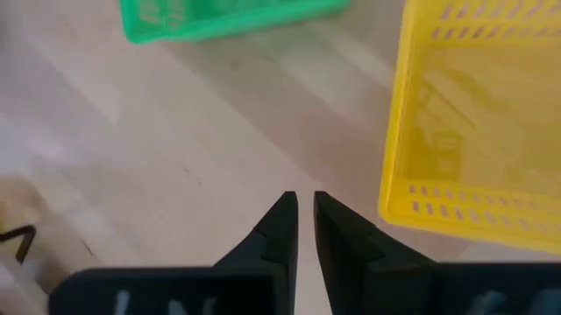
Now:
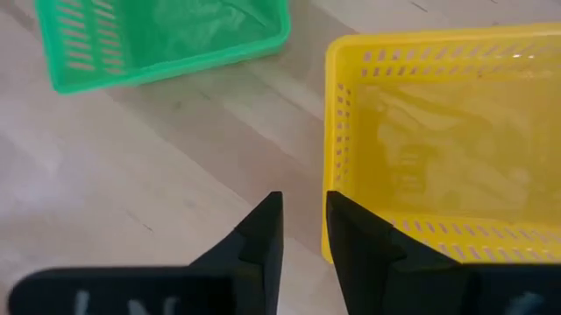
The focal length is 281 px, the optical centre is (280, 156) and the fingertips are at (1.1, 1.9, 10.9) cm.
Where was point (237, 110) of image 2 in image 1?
[295, 71]
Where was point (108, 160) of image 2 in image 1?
[165, 113]
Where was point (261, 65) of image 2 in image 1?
[322, 24]
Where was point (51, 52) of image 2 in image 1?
[125, 4]
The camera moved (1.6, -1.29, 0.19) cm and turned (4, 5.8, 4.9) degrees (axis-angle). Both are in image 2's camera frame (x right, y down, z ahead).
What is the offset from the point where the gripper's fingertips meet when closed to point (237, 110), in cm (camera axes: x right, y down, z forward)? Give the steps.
In image 1: (295, 71)
Lens distortion: small
Corrected for the turn = (295, 71) rotated by (-4, -5.8, -4.9) degrees = (260, 92)
Parallax in x = 260 - 237 = 23 px
Pixels from centre = 260 - 280 = -20 px
Depth = (focal length · move right - pixels from centre · move ahead) / parallax = (281 · 1.6 - (-20) · 0.19) / 23 = (449.6 - (-3.8)) / 23 = 453.4 / 23 = 19.7 cm
Right of the camera = (x - centre x) · depth / focal length = (237 - 280) · 19.7 / 281 = -3.0 cm
Down from the camera = (y - centre y) · depth / focal length = (110 - 156) · 19.7 / 281 = -3.2 cm
Offset = (right, down, depth) - fingertips = (-3.0, -3.2, 19.7) - (1.1, 1.9, 10.9) = (-4.1, -5.1, 8.8) cm
Between the fingers? no
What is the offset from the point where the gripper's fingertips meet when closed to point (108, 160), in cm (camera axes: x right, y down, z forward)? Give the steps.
In image 1: (165, 113)
Lens distortion: small
Corrected for the turn = (165, 113) rotated by (-4, -5.8, -4.9) degrees = (129, 143)
Parallax in x = 129 - 108 = 21 px
Pixels from centre = 129 - 280 = -151 px
Depth = (focal length · move right - pixels from centre · move ahead) / parallax = (281 · 1.6 - (-151) · 0.19) / 21 = (449.6 - (-28.69)) / 21 = 478.29 / 21 = 22.8 cm
Right of the camera ≈ -14.1 cm
Down from the camera ≈ 0.4 cm
Offset = (right, down, depth) - fingertips = (-14.1, 0.4, 22.8) - (1.1, 1.9, 10.9) = (-15.2, -1.5, 11.9) cm
Between the fingers? no
